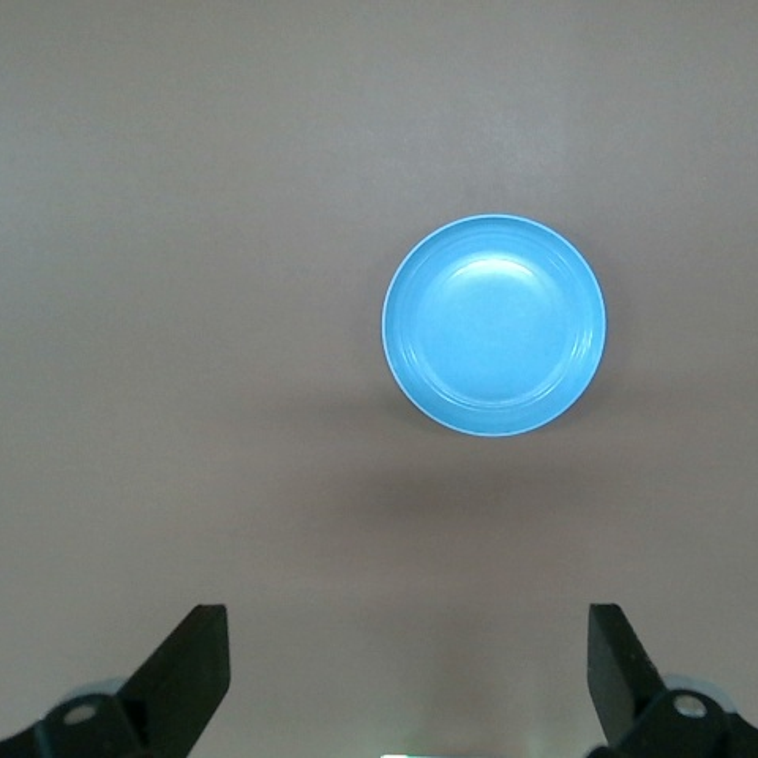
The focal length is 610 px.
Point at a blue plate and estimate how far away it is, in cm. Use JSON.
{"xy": [495, 308], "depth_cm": 55.7}
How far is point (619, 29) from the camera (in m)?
0.508
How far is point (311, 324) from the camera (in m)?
0.571
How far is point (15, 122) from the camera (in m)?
0.545
